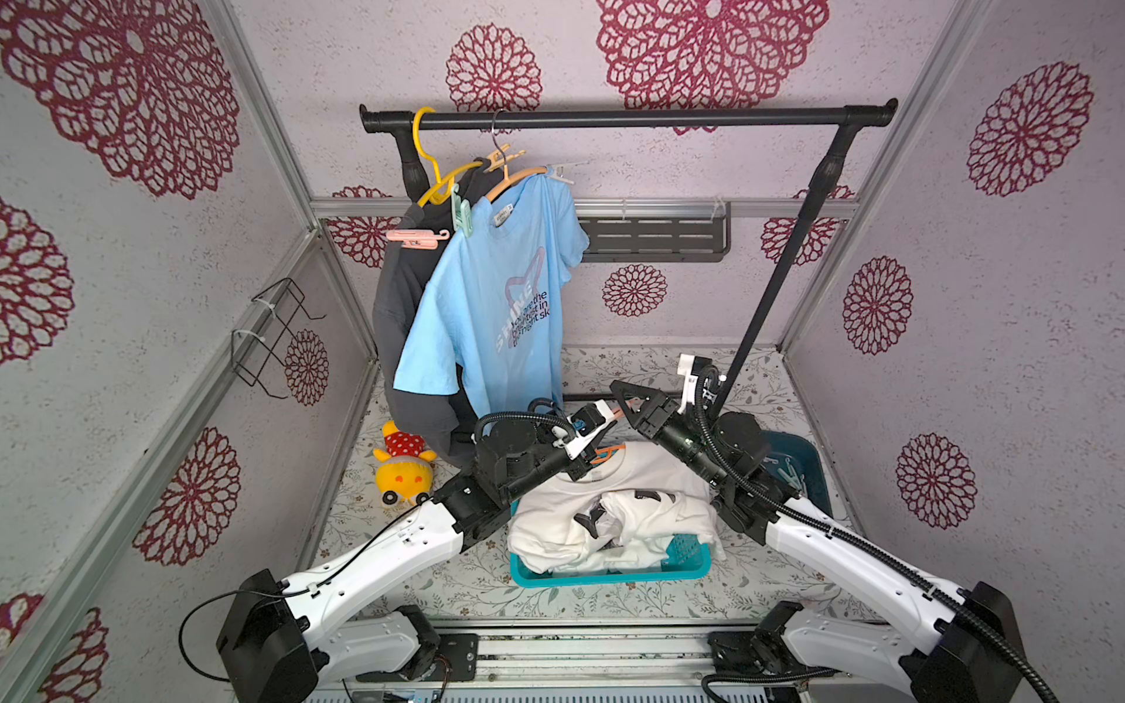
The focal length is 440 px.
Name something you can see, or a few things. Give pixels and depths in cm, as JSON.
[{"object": "mint green clothespin", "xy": [461, 207], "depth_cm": 49.8}, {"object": "grey clothespin", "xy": [559, 173], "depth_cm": 68.8}, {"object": "dark grey t-shirt", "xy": [402, 276], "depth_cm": 56.9}, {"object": "yellow plastic hanger", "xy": [443, 188], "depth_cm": 62.0}, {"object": "wooden hanger metal hook", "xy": [508, 180], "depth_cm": 58.7}, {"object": "beige clothespin", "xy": [495, 159], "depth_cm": 69.3}]
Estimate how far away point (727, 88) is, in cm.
79.5
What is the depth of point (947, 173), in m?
0.762
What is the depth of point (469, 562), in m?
0.860
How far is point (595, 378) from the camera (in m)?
1.170
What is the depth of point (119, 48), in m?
0.553
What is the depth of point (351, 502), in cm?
94.1
